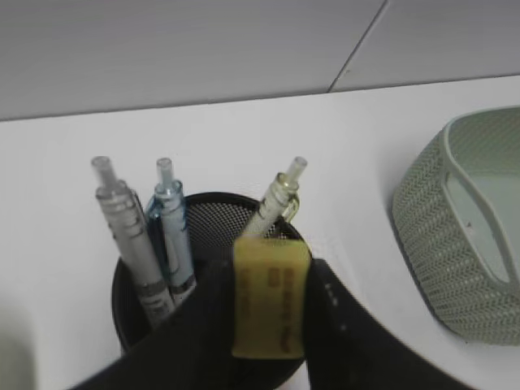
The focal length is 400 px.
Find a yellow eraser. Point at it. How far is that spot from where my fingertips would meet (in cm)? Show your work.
Where the fingertips would meet: pixel (268, 284), depth ≈ 12.0 cm
Yellow eraser: pixel (270, 296), depth ≈ 10.6 cm
Forward = object depth - fingertip depth = 10.6 - 12.0 = -1.4 cm
Right of the fingertips ≈ 0.0 cm
Down from the fingertips ≈ -0.1 cm
Distance = √(forward² + right² + down²) = √((-1.4)² + 0.0² + (-0.1)²) = 1.4 cm
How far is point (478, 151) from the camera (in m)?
0.326
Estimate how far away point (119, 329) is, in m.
0.144
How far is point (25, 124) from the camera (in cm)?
27.3
